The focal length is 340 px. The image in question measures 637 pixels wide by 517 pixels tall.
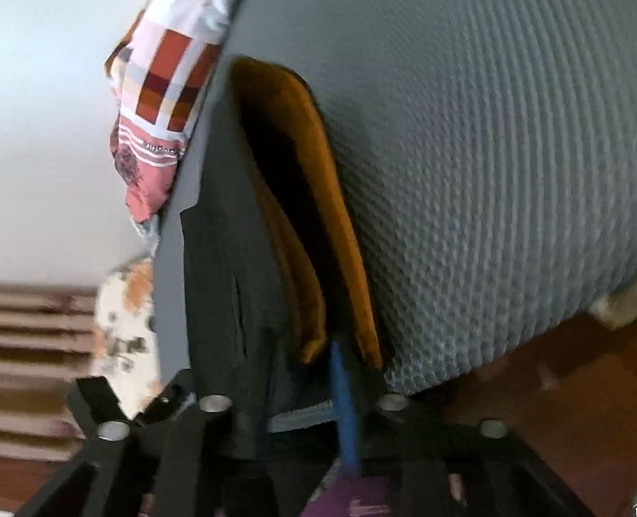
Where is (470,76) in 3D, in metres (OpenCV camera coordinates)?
(0.063, -0.073, 0.112)

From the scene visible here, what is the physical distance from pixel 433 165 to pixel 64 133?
2.779ft

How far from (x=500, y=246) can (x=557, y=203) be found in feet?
0.086

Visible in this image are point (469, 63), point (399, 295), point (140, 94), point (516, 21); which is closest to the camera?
point (516, 21)

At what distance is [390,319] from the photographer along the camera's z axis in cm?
14.9

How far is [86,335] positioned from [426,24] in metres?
1.451

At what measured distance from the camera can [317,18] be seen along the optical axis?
0.209 meters

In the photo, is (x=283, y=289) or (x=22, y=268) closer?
(x=283, y=289)

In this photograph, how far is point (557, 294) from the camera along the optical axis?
8.7cm

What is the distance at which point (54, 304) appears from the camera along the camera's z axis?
1.065 meters

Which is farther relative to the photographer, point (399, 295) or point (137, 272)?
point (137, 272)

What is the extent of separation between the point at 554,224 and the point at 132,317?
1.079 meters

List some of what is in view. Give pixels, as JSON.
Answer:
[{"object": "pants", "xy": [240, 297]}]

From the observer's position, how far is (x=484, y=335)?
10.9 centimetres

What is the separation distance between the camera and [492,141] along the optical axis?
0.353 feet

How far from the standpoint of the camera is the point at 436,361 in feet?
0.414

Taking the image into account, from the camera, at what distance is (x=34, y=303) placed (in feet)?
3.317

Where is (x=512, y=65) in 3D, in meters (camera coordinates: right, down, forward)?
(0.074, -0.071, 0.095)
